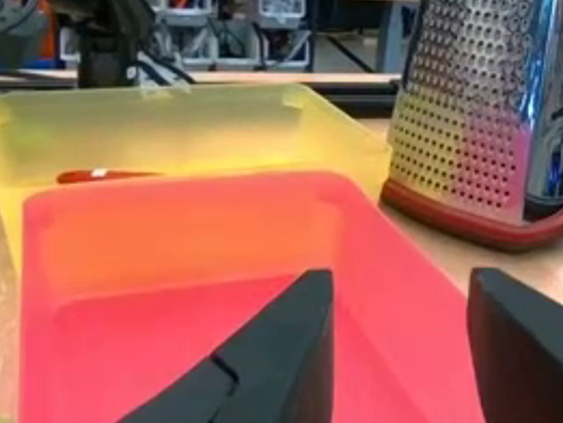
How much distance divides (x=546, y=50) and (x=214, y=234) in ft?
0.823

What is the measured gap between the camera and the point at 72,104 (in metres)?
0.547

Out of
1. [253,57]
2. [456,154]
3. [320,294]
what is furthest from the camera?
[253,57]

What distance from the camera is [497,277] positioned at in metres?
0.100

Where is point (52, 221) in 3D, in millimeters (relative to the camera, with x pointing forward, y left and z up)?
(399, 126, -5)

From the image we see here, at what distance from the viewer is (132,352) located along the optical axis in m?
0.379

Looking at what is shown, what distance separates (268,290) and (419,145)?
169 mm

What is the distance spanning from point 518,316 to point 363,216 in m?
0.321

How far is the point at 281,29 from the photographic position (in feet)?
7.416

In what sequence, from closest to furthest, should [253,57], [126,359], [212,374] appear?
[212,374] < [126,359] < [253,57]

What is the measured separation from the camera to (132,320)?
1.330ft

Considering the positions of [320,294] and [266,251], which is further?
[266,251]

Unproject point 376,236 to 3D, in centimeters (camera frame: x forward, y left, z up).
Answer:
(38.8, -5.3, -1.3)

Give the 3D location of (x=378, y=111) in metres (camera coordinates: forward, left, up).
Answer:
(0.769, -0.109, 0.112)

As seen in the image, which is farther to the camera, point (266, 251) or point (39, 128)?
point (39, 128)

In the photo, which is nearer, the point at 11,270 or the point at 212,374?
the point at 212,374

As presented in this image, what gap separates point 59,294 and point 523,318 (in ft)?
1.200

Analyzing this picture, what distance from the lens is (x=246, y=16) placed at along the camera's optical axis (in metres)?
2.292

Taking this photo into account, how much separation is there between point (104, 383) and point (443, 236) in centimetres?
27.0

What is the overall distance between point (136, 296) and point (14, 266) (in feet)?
0.284

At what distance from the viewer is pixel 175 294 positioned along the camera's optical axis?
430 mm

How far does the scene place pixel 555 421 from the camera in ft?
0.239

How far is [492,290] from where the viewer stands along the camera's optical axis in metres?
0.094
